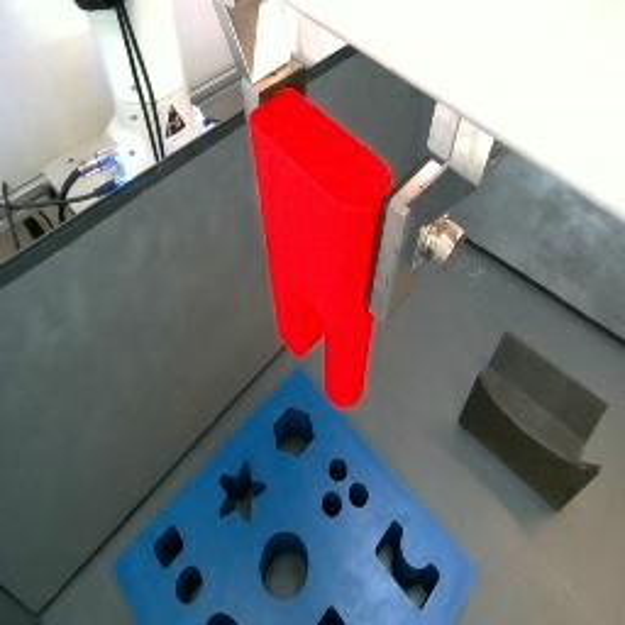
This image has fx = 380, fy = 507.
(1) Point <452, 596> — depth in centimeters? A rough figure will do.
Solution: 32
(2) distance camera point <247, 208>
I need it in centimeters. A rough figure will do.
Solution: 48
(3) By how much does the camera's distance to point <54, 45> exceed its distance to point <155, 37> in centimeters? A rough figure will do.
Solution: 23
